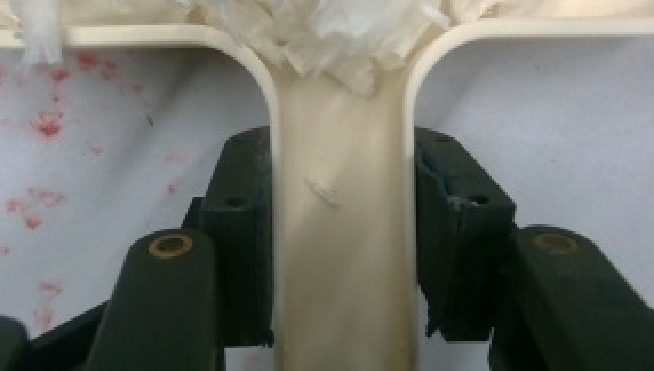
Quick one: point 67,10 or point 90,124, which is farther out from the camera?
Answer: Between point 90,124 and point 67,10, the more distant from the lens is point 90,124.
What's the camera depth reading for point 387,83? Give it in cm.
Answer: Point 387,83 appears at a camera distance of 9.4 cm.
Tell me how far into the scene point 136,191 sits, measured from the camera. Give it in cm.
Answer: The camera sees point 136,191 at a depth of 10.7 cm.
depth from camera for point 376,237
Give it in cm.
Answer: Point 376,237 sits 9.8 cm from the camera.
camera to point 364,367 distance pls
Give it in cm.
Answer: The distance from the camera to point 364,367 comes out to 10.2 cm.
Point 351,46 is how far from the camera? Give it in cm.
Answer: The scene depth at point 351,46 is 9.1 cm.
